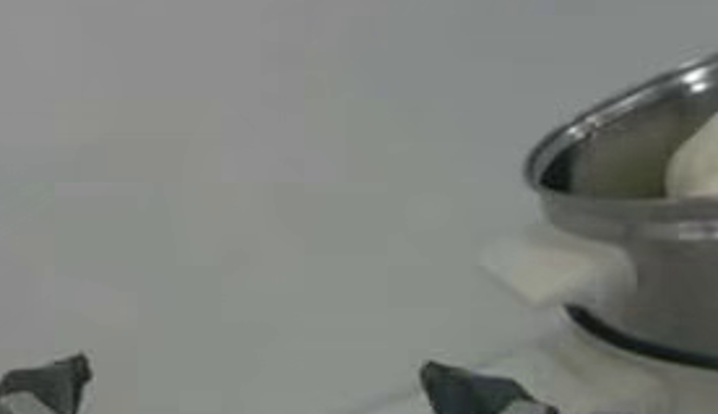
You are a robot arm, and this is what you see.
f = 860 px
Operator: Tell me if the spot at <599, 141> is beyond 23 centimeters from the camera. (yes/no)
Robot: Yes.
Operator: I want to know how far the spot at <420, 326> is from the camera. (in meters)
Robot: Roughly 0.752 meters.
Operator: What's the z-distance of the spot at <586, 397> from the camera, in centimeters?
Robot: Roughly 42.5 centimeters.
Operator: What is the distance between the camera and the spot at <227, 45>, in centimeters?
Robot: Roughly 68.4 centimeters.
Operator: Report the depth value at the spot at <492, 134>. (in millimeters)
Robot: Roughly 733 millimeters.
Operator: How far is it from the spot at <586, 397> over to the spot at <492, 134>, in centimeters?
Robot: Roughly 34.2 centimeters.
